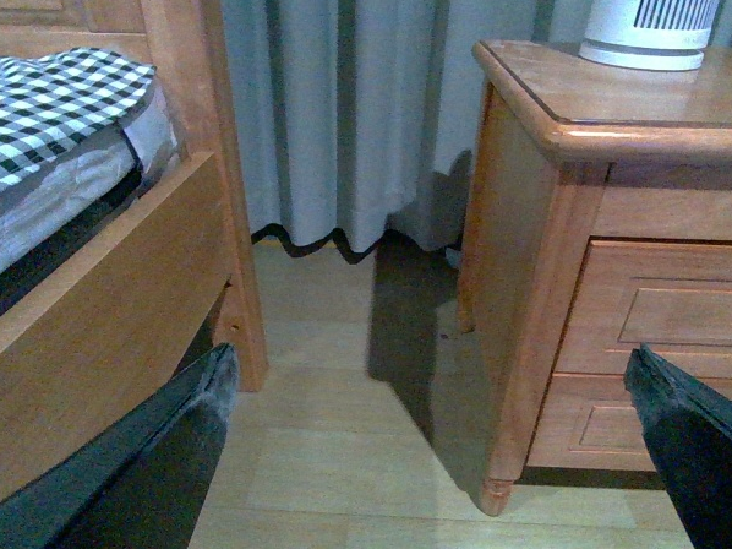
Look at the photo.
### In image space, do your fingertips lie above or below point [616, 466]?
above

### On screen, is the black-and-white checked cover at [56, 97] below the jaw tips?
no

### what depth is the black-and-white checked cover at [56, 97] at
approx. 37.5cm

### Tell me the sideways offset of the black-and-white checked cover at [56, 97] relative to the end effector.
left 26.4cm

